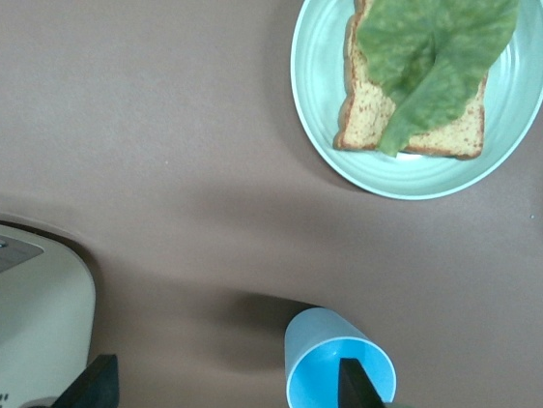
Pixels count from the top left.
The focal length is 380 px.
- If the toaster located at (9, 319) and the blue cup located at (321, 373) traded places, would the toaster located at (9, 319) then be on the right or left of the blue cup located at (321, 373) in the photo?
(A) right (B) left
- A
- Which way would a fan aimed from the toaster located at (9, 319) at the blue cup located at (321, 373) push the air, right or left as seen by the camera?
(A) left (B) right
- B
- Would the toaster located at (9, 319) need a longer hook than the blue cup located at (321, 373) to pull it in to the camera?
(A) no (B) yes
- A
